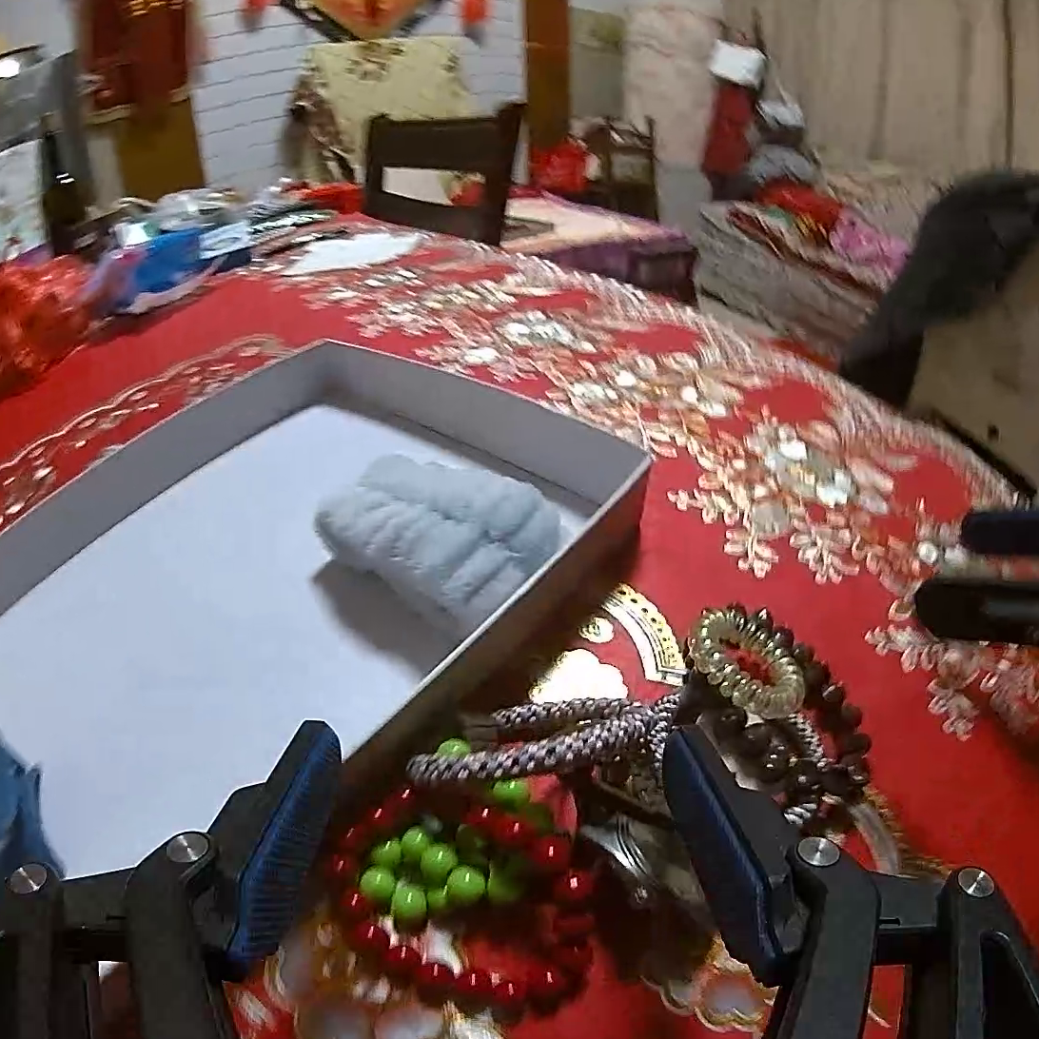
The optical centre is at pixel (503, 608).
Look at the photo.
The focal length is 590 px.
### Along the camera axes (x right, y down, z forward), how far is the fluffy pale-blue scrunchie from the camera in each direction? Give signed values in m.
[-0.017, -0.019, 0.179]

